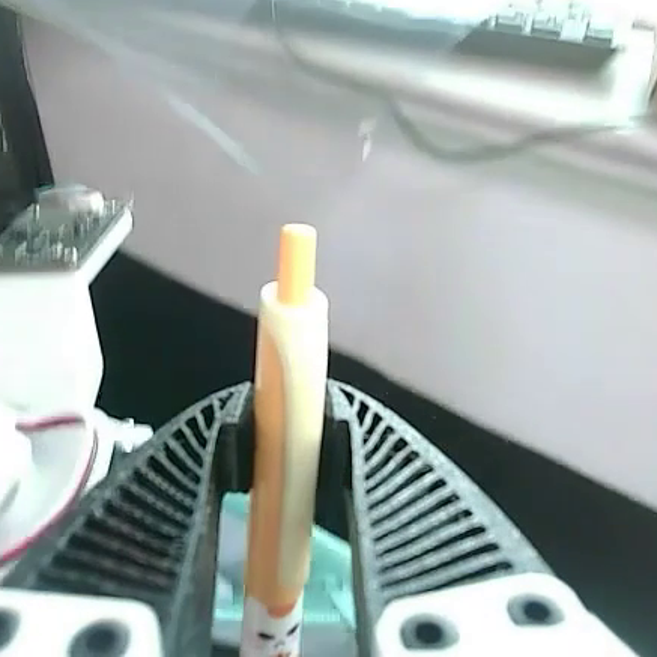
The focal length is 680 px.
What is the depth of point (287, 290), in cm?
11.8
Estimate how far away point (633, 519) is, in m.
0.478
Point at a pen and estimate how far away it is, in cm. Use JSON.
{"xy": [289, 358], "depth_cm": 11.7}
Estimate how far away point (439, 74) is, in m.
0.389
